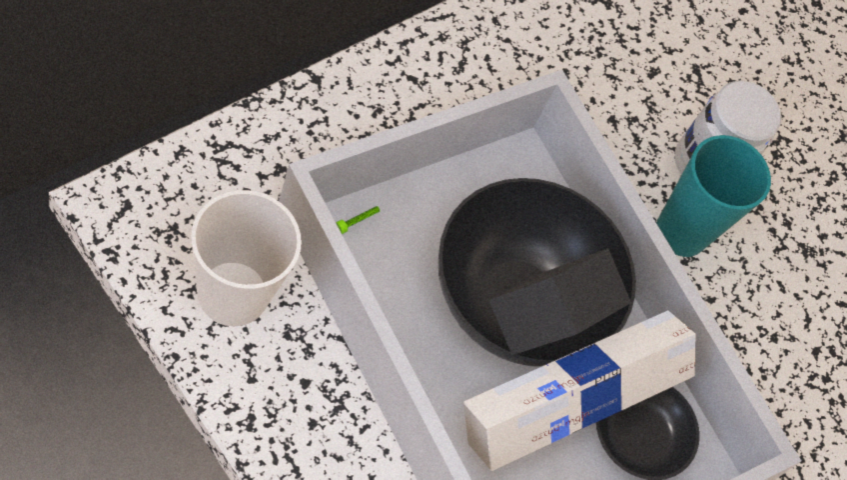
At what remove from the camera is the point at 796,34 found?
4.650ft

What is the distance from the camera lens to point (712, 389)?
1.180m

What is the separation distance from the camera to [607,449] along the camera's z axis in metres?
1.150

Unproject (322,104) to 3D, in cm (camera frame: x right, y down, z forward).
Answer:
(-8.8, -11.8, 126.3)

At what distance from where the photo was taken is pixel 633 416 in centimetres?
118.6

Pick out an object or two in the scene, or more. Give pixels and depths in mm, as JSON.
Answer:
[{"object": "bowl", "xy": [520, 249], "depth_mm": 1231}]

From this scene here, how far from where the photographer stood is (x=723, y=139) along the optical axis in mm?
1204

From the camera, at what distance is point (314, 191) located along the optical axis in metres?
1.137

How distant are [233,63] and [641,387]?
3.468ft

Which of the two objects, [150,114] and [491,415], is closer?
[491,415]

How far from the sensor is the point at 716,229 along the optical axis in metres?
1.214

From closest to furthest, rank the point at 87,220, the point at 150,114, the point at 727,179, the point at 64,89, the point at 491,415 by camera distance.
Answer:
1. the point at 491,415
2. the point at 87,220
3. the point at 727,179
4. the point at 64,89
5. the point at 150,114

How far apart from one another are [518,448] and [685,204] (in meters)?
0.262

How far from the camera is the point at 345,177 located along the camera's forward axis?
1.190 metres

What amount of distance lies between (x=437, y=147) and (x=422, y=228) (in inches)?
2.75

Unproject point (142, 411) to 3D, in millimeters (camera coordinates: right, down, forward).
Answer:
(-357, 218, 1846)

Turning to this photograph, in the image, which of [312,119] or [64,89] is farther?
[64,89]

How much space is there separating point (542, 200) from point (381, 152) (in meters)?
0.144
